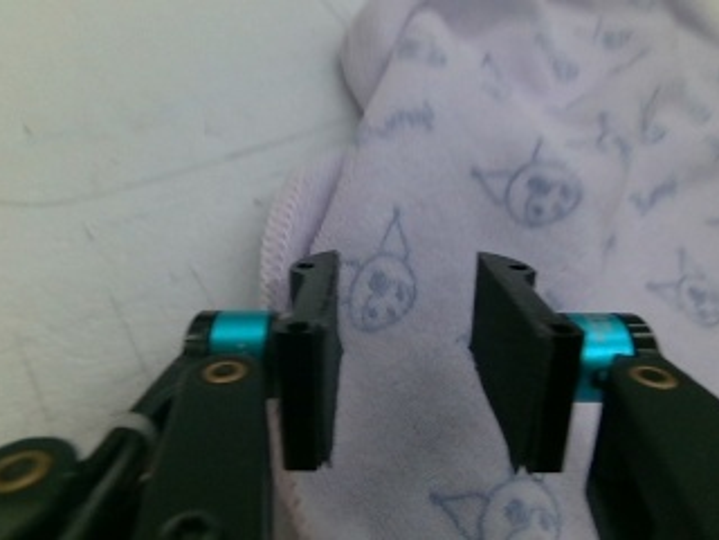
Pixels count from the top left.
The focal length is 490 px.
**The point at (122, 142) is further than the point at (441, 356) by how much?**
1.2 inches

**The point at (70, 57) is further than the point at (261, 291) by how much?**
1.5 inches

**Please verify whether the lens is less than 10 inches from the point at (677, 223). Write 1 for yes and 0 for no.**
1

**Checking: how far is the point at (677, 388) from my camera right now?**
2.6 inches

**What is the true 3D distance from the point at (70, 57) to the point at (122, 142)?**
1.6 inches

